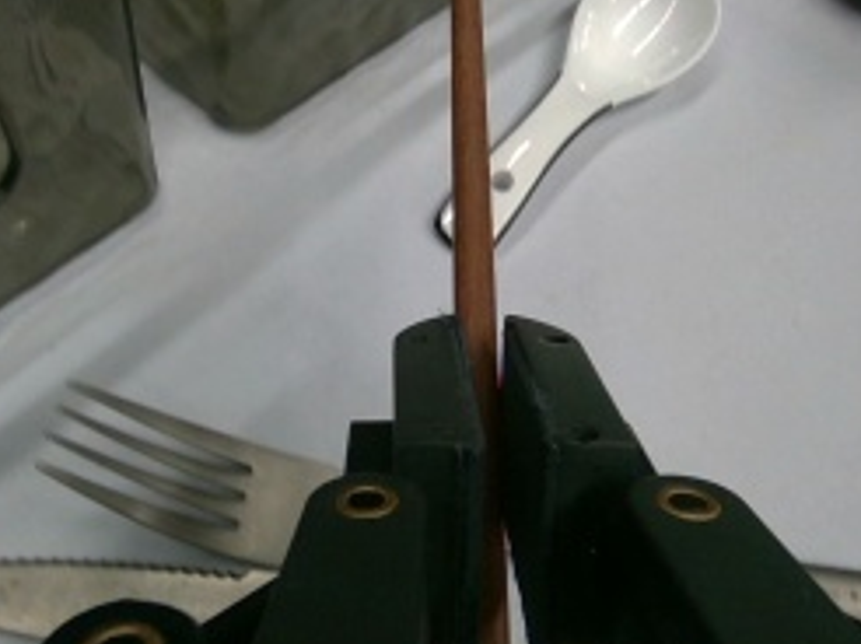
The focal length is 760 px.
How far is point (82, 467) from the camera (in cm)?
15.6
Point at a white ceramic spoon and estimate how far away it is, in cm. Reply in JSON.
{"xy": [645, 19], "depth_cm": 24.3}
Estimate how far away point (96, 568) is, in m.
0.144
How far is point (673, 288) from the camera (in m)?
0.205
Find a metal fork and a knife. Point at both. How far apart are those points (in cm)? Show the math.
Metal fork: pixel (229, 505), depth ≈ 15.2 cm
Knife: pixel (12, 596), depth ≈ 14.0 cm
Gap in the image plane ≈ 4.0 cm
Depth gap = 15.2 - 14.0 = 1.2 cm
Distance = √(gap in the image plane² + depth gap²) = √(4.0² + 1.2²) = 4.2 cm
